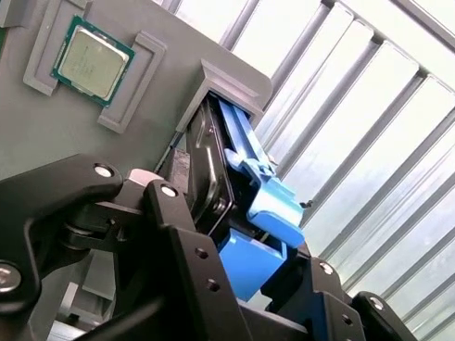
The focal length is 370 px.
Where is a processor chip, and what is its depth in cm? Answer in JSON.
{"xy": [93, 60], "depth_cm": 20.8}
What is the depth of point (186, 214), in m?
0.108
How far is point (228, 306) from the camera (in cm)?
7.5
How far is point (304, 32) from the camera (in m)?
0.223
